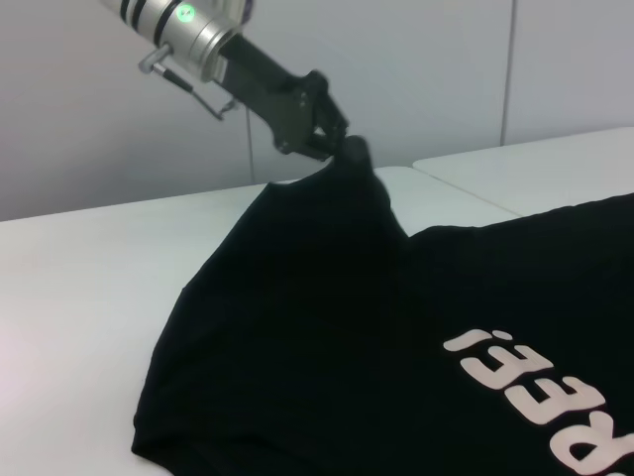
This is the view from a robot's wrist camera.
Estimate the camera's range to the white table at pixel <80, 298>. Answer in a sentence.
The white table at pixel <80, 298> appears at a camera distance of 19.7 inches.
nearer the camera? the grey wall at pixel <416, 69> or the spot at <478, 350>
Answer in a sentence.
Weighing the grey wall at pixel <416, 69> against the spot at <478, 350> for camera distance, the nearer is the spot at <478, 350>.
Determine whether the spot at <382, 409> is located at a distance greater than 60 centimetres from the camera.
No.
